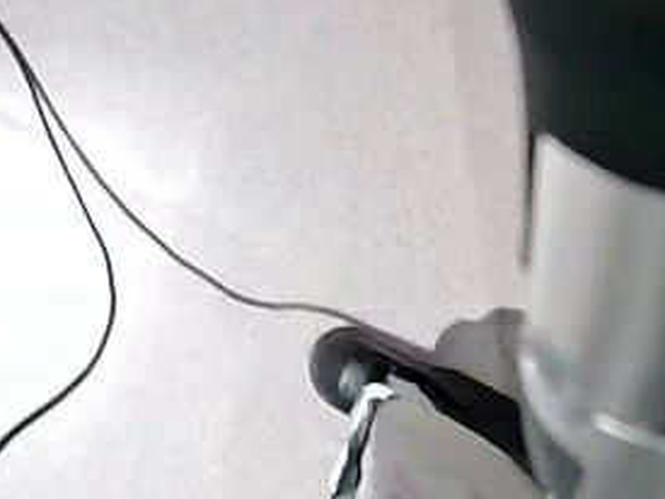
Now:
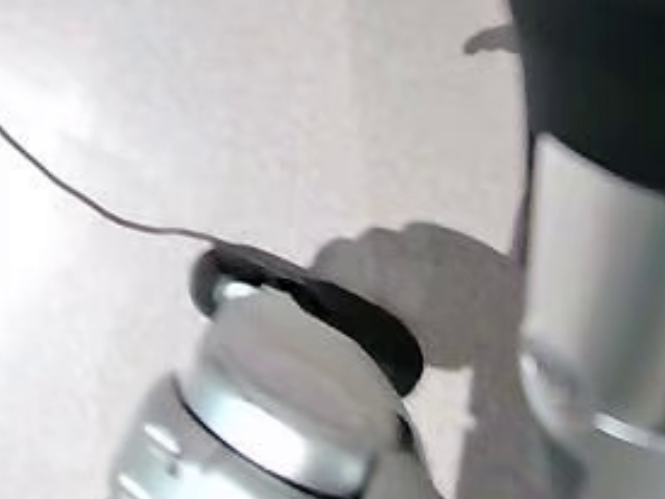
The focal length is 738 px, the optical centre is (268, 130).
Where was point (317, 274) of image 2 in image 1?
[441, 361]
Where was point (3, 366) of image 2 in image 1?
[129, 445]
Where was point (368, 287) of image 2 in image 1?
[496, 376]
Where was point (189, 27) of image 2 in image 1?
[302, 104]
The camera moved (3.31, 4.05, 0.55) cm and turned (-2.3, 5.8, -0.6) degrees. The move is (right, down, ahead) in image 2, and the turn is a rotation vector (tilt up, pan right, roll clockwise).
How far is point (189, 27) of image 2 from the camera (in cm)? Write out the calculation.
In image 1: (302, 104)
Lens distortion: small
Without the rotation = (302, 104) rotated by (2.3, -5.8, 0.6) degrees = (228, 74)
Shift in y = 74 − 27 = 47 px
Pixels from centre = 74 − 130 = -56 px
Depth = (focal length × move down − pixels from centre × move ahead) / shift = (738 × 4.05 − (-56) × 0.55) / 47 = (2988.9 − (-30.8)) / 47 = 3019.7 / 47 = 64.2 cm
